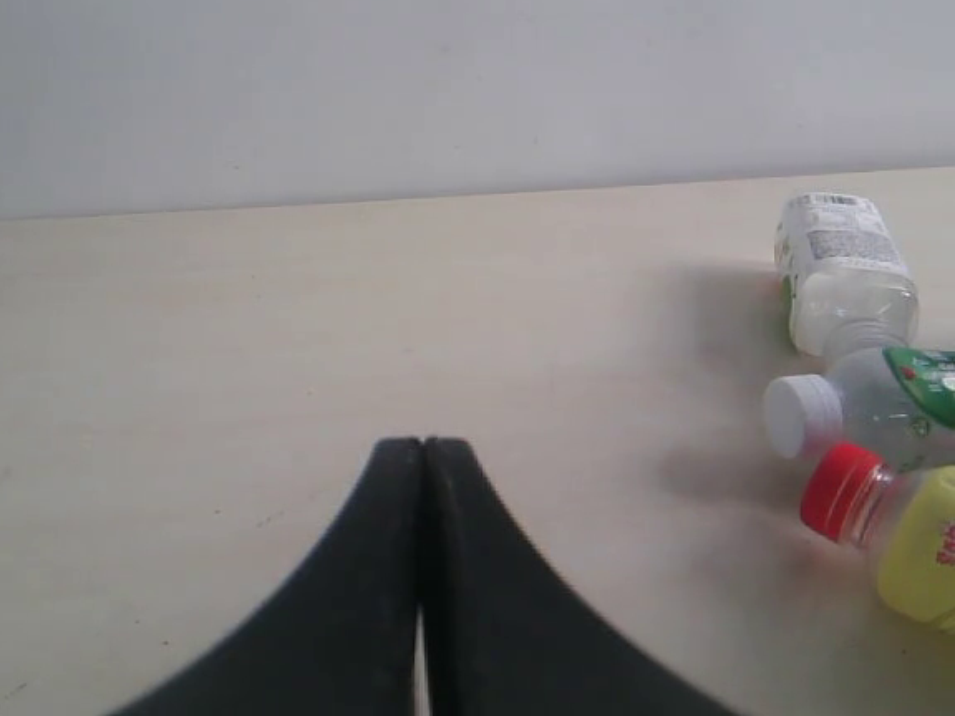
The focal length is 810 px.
(1) Is it a move to the right to line the TCP up with the white-label bottle seen at x=849, y=289?
Options: Yes | No
Solution: Yes
(2) How far away from the viewer does the white-label bottle seen at x=849, y=289 sit?
Options: 8.5 inches | 18.3 inches | 12.5 inches | 27.0 inches
Solution: 18.3 inches
